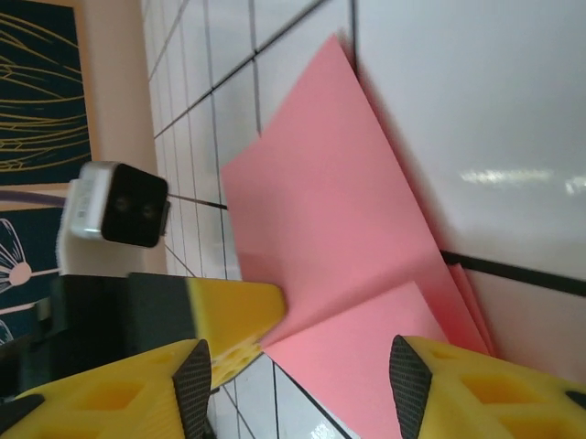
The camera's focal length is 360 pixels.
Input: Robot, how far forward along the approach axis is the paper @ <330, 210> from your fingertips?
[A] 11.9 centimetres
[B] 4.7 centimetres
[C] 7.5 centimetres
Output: C
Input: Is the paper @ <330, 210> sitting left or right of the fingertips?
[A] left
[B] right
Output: B
